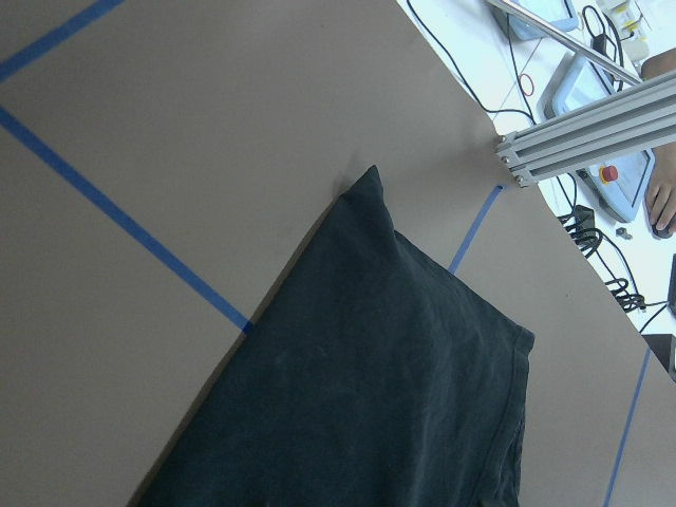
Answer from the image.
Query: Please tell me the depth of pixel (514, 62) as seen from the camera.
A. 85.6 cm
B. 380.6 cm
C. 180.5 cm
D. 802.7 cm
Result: A
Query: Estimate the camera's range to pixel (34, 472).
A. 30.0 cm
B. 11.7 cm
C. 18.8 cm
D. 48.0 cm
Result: A
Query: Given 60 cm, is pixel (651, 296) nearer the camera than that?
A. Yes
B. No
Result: B
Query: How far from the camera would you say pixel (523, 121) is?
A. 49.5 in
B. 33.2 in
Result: B
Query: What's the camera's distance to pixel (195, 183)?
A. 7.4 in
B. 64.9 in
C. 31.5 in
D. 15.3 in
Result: D
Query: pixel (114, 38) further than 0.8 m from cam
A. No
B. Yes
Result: A
